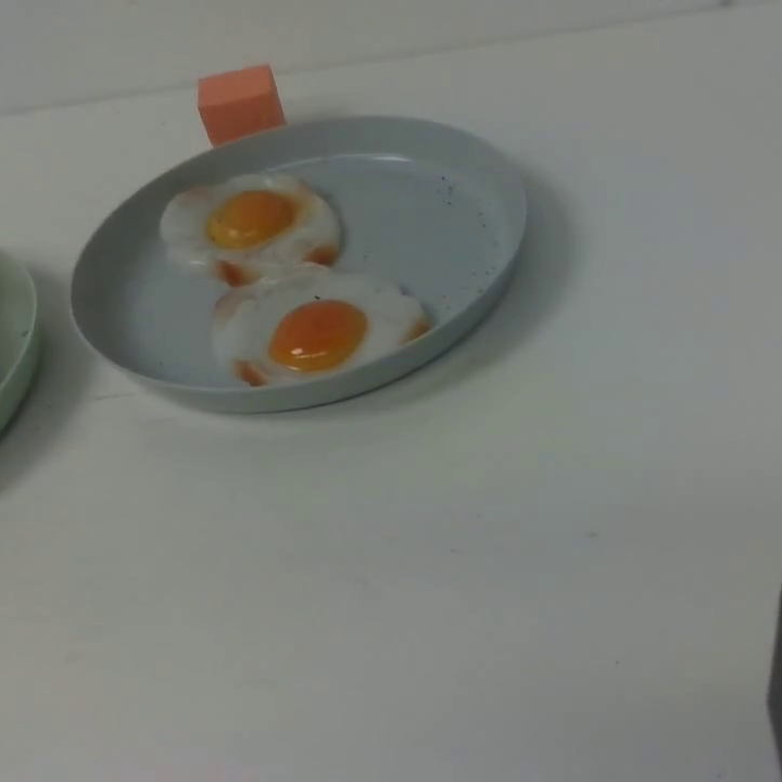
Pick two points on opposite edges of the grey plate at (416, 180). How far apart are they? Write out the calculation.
Actual size ≈ 18.1 cm
Edge pixels: (80, 331), (524, 199)
Size in pixels = sqrt((524 - 80)^2 + (331 - 199)^2) = 463 px
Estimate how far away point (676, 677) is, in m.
0.254
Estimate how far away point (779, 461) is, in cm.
30.0
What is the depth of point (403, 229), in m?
0.416
